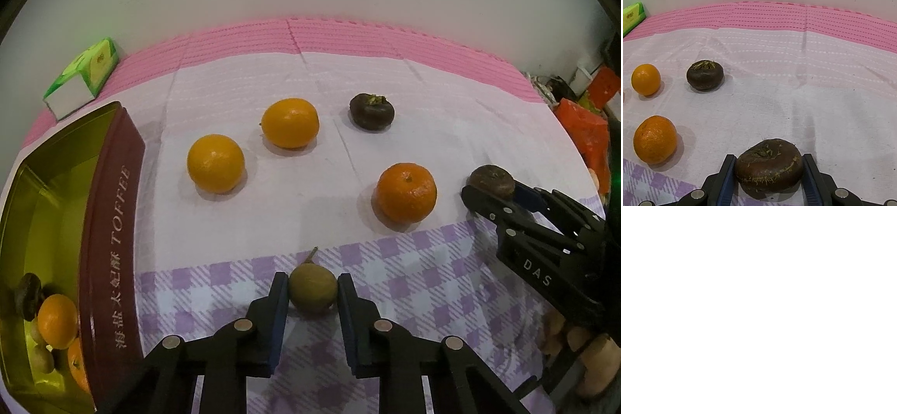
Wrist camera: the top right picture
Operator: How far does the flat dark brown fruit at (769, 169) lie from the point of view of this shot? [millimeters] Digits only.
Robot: 95
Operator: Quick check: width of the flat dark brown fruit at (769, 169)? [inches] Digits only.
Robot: 1.6
